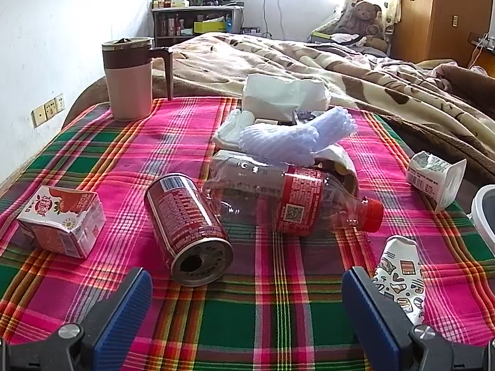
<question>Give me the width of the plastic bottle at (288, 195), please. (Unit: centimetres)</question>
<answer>It's about 5.6 centimetres across.</answer>
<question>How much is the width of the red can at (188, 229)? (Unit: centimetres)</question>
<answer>Just about 4.6 centimetres.</answer>
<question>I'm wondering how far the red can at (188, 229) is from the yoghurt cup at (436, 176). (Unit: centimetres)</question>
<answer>Estimated: 27.2 centimetres.</answer>
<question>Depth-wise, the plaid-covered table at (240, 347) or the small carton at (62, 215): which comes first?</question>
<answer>the plaid-covered table</answer>
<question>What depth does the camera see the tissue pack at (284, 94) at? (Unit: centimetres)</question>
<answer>Looks like 44.7 centimetres.</answer>
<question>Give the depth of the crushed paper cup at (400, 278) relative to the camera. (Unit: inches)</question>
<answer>I'd estimate 7.5 inches.</answer>
